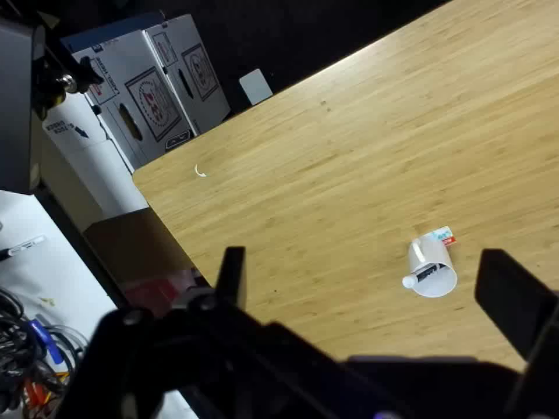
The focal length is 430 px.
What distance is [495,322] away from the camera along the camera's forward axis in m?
0.147

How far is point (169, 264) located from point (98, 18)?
92.5 centimetres

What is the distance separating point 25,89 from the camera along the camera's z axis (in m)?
0.386

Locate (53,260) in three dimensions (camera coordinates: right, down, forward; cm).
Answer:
(-42.9, 9.7, 81.5)

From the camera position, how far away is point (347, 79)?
25.25 inches

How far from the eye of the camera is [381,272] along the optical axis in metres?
0.811

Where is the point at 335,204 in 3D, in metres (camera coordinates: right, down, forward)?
(0.099, -0.009, 0.754)

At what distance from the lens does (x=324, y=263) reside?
824 mm

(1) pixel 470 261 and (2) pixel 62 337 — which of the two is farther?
(2) pixel 62 337

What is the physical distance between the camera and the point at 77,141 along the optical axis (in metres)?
0.890

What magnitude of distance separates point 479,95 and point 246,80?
1004mm

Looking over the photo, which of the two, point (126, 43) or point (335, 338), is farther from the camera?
point (126, 43)

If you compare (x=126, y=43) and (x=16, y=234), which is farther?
(x=126, y=43)

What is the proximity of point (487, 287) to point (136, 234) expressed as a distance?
3.303ft

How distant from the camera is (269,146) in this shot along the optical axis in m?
0.722

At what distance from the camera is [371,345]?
0.915 metres

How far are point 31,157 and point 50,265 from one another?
471mm
